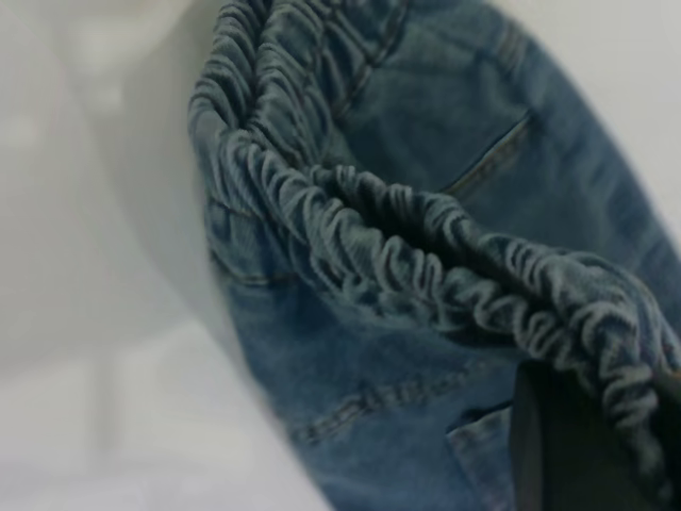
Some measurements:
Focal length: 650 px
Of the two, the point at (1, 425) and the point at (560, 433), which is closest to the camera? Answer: The point at (560, 433)
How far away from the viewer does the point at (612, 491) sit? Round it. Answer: 8 cm
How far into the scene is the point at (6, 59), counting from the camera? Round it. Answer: 25 cm
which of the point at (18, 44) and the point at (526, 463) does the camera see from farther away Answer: The point at (18, 44)
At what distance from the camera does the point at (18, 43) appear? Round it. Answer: 25 cm
